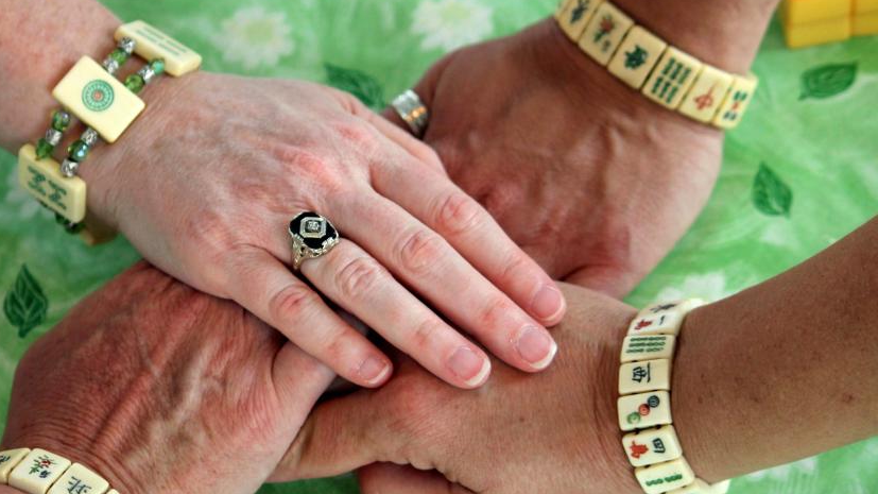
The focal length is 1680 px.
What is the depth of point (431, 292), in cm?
55.3
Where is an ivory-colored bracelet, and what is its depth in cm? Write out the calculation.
Pixel: (97, 116)
Opposite edges: (37, 199), (158, 31)
Apparent span = √((158 - 37)² + (199 - 31)²) = 207 px
Physical span ≈ 7.2 cm
Distance from the camera = focal length × physical span / apparent span = 1680 × 7.2 / 207 = 58.4 cm
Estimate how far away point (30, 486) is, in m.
0.52
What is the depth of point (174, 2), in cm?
69.9
